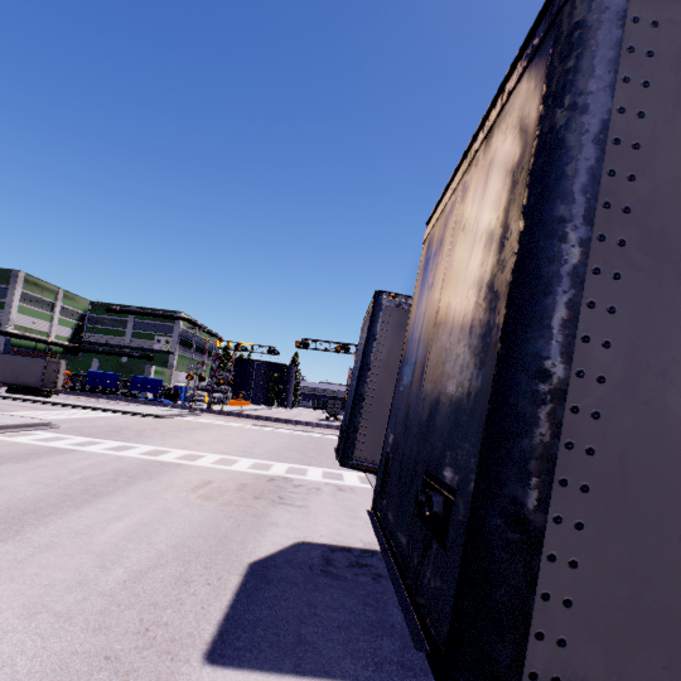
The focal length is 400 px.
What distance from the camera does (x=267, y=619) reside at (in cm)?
475

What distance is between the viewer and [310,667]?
3989mm

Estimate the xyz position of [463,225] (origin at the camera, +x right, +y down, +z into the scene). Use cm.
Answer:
(76, -71, 261)

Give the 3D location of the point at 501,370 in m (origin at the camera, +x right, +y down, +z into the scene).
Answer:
(0.58, 0.11, 1.50)

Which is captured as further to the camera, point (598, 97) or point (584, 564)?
point (598, 97)

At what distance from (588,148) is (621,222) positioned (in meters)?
0.29

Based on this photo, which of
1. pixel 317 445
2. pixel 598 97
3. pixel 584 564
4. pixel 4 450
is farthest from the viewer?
pixel 317 445

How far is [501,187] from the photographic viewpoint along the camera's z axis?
2015 millimetres

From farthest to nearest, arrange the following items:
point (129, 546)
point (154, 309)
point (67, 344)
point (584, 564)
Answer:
point (154, 309)
point (67, 344)
point (129, 546)
point (584, 564)

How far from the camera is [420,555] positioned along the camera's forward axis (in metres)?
1.76

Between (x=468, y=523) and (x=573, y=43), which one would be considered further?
(x=573, y=43)

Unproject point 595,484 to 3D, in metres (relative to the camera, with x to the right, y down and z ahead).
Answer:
(0.82, 0.47, 1.33)

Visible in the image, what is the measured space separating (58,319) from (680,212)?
7353 cm

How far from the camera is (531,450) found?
1.35 metres

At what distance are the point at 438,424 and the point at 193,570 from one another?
17.9 feet

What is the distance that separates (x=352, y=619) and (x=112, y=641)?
2.81 m

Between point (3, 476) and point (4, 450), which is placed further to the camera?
point (4, 450)

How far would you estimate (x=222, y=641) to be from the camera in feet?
13.8

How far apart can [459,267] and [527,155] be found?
78 centimetres

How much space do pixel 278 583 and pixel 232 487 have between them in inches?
236

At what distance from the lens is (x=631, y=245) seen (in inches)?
57.7

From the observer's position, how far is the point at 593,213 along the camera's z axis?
1.48m

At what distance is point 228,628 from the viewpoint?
445 cm
